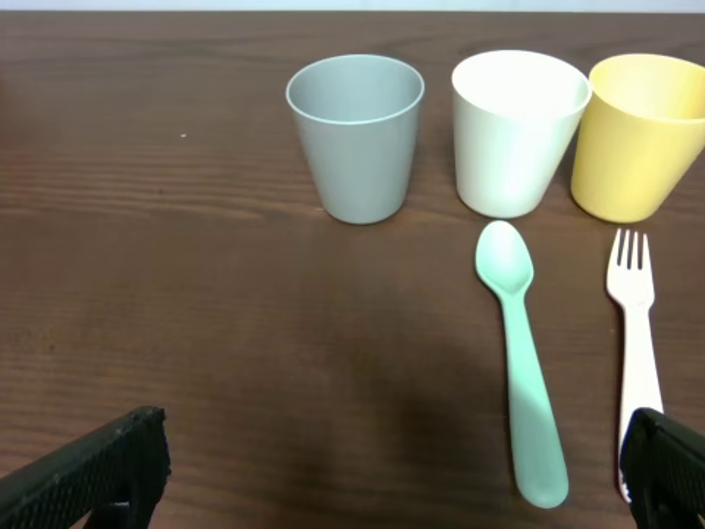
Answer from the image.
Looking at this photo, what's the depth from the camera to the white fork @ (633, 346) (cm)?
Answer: ~24.4 cm
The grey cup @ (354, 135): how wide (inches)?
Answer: ~2.6 in
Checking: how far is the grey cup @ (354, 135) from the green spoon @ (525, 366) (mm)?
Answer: ~145 mm
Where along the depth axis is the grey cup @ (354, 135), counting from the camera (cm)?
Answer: ~24.8 cm
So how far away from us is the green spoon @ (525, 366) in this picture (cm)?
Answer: ~23.4 cm
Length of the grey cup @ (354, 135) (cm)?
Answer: ~10.1 cm
